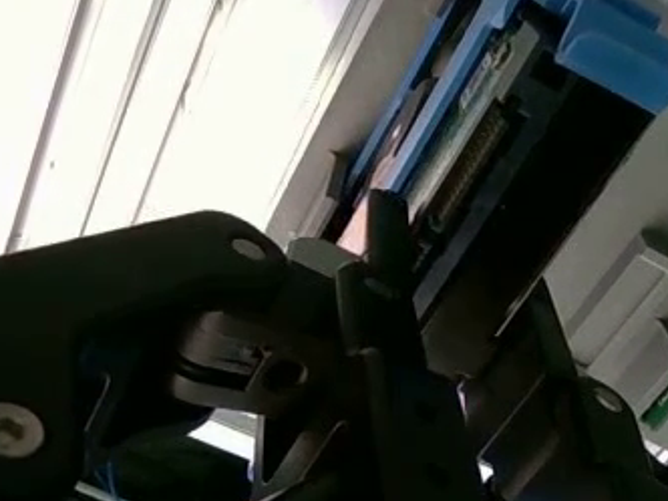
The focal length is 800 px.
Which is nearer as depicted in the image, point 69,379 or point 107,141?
point 69,379

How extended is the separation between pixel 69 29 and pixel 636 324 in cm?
22.3

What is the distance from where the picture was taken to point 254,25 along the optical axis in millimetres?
269

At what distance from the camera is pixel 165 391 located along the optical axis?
111 millimetres

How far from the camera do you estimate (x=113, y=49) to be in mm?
277

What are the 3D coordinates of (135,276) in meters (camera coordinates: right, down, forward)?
(-0.024, 0.003, 0.098)

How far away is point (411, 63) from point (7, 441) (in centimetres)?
20.8

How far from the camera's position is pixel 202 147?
0.29m

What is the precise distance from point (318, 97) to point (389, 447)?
0.21m

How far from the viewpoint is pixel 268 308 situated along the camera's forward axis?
0.11 m

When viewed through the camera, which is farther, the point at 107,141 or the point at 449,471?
the point at 107,141

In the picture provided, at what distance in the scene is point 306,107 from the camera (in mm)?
280

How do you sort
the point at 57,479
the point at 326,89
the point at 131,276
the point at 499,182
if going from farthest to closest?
1. the point at 326,89
2. the point at 499,182
3. the point at 131,276
4. the point at 57,479

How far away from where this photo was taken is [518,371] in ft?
0.43

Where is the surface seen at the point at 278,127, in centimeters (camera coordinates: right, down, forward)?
(-1.9, -4.2, 28.4)

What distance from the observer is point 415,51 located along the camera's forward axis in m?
0.26

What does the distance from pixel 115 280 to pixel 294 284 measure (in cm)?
3.0

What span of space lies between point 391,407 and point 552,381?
0.04m

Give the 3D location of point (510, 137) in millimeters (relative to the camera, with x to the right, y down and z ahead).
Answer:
(26, -16, 116)

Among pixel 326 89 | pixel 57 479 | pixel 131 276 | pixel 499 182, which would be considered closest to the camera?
pixel 57 479

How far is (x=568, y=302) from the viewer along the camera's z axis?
0.29 metres

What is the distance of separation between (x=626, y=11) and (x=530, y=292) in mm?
49

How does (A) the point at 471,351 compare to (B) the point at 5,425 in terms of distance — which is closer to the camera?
(B) the point at 5,425
